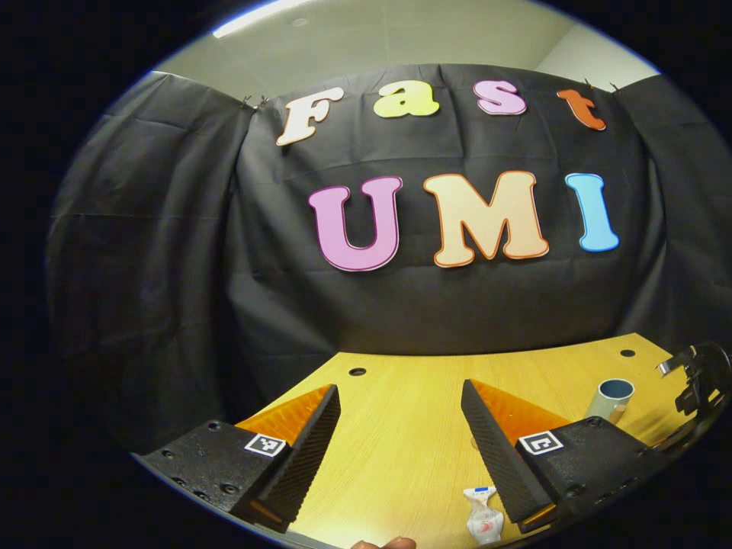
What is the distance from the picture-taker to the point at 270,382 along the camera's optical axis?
922 millimetres

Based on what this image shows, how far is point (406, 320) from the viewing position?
28.52 inches

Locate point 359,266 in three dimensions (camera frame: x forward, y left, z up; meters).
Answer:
(0.736, 0.020, 0.027)

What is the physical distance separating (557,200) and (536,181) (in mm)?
95

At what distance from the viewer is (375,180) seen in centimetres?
67.3

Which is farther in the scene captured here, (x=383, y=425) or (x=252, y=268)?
(x=252, y=268)

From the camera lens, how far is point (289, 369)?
2.880 feet

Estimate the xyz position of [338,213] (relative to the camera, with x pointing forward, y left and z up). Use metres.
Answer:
(0.724, 0.089, 0.212)

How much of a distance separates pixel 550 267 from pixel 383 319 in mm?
545

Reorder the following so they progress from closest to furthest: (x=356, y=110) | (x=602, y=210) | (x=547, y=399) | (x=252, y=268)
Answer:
(x=547, y=399), (x=602, y=210), (x=356, y=110), (x=252, y=268)

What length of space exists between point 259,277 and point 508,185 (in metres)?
0.89

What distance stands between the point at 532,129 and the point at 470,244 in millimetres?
498

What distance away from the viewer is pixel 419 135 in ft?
2.03

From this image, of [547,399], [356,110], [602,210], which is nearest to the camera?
[547,399]

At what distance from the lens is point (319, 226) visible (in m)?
0.75

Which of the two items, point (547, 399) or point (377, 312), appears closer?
point (547, 399)

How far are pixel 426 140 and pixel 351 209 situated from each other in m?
0.33

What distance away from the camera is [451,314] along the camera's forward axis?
0.68 m

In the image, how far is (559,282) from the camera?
555 millimetres

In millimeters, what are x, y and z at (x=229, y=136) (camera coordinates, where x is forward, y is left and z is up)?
(742, 601, 637)

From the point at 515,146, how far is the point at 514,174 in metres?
0.12

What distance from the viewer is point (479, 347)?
26.34 inches

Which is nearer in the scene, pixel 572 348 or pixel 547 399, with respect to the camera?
pixel 547 399
